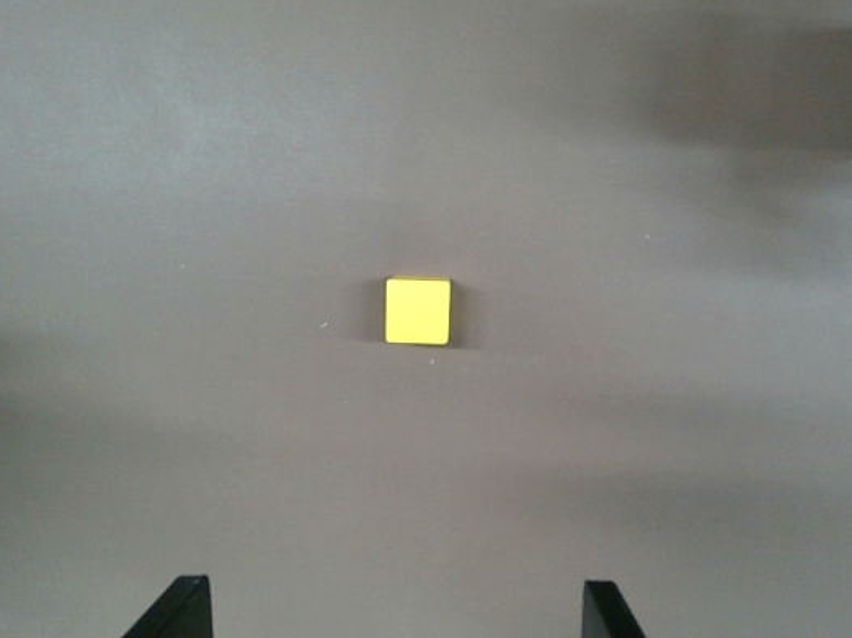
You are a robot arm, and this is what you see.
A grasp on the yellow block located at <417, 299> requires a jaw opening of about 5.0 cm.
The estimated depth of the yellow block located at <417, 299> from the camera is 49.5 cm.
